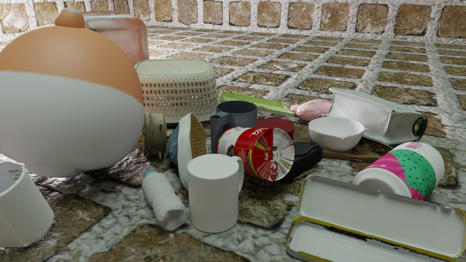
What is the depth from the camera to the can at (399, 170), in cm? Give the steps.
Opposite edges: (363, 169), (438, 185)
True size across the view ≈ 12.1 cm
Size in the image = √((438 − 363)² + (185 − 169)²) = 77 px
Focal length ≈ 330 px
Distance = focal length × true size / size in the image = 330 × 12.1 / 77 = 51.9 cm
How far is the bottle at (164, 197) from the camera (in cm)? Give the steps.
Opposite edges: (145, 173), (179, 226)
True size across the view ≈ 9.9 cm
Size in the image = √((179 − 145)² + (226 − 173)²) = 63 px
Distance = focal length × true size / size in the image = 330 × 9.9 / 63 = 51.9 cm
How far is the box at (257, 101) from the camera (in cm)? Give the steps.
Opposite edges: (219, 97), (293, 112)
True size across the view ≈ 20.3 cm
Size in the image = √((293 − 219)² + (112 − 97)²) = 76 px
Distance = focal length × true size / size in the image = 330 × 20.3 / 76 = 88.1 cm
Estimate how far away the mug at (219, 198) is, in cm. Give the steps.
Opposite edges: (215, 153), (215, 233)
True size across the view ≈ 12.1 cm
Size in the image = 233 − 153 = 80 px
Distance = focal length × true size / size in the image = 330 × 12.1 / 80 = 49.9 cm
